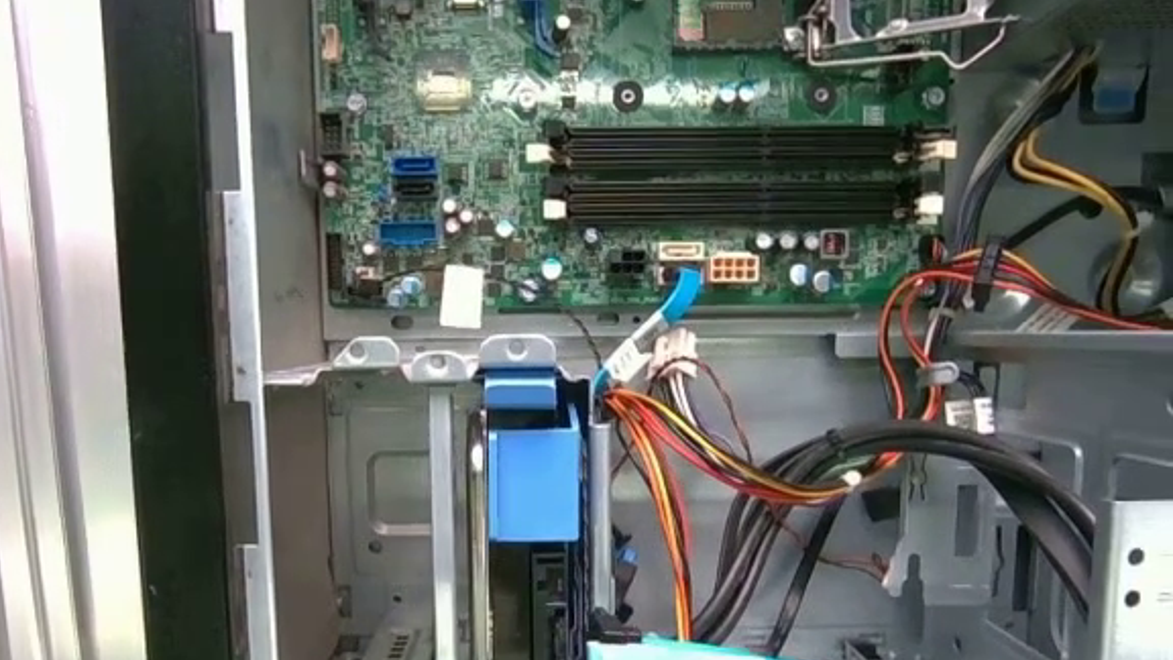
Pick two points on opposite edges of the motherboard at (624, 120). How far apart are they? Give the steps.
Real size: about 25.0 cm
Edge pixels: (320, 120), (945, 120)
Size in the image = 945 - 320 = 625 px
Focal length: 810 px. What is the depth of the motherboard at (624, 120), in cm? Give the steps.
Depth = focal length * real size / size in the image = 810 * 25.0 / 625 = 32.4 cm
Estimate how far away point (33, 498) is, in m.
0.36
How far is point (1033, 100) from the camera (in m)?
0.31
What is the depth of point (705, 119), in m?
0.32
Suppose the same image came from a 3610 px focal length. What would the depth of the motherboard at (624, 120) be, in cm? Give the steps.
Depth = focal length * real size / size in the image = 3610 * 25.0 / 625 = 144.4 cm
